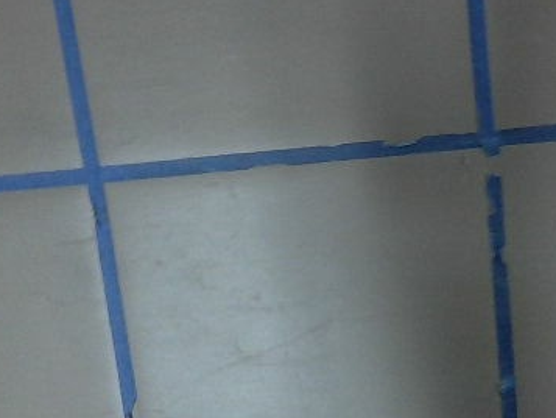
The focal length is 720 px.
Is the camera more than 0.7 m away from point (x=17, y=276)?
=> no
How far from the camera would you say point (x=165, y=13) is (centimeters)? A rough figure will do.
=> approximately 44 cm
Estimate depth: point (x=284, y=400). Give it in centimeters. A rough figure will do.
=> approximately 46 cm
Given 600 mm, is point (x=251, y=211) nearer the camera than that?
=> yes
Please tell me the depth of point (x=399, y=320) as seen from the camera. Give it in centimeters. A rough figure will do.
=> approximately 45 cm
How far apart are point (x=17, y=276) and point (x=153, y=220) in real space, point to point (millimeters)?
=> approximately 93 mm
